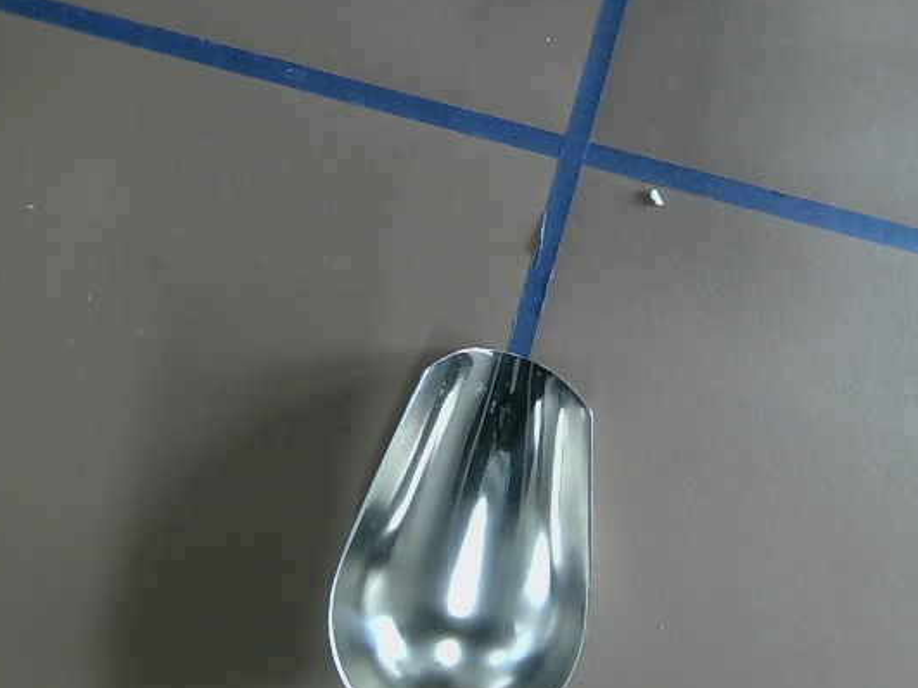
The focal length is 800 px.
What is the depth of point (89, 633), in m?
0.341
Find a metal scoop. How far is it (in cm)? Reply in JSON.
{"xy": [460, 586], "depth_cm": 31.6}
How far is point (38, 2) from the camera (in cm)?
33.4
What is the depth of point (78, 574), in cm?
34.1
